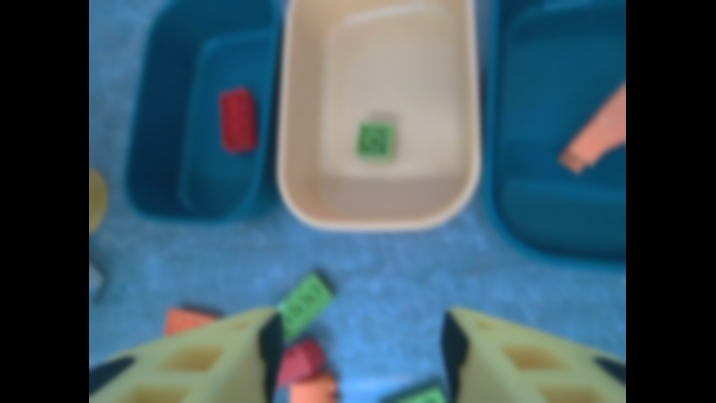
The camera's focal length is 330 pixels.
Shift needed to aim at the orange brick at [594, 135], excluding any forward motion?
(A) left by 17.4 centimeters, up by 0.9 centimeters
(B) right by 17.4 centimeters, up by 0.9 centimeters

B

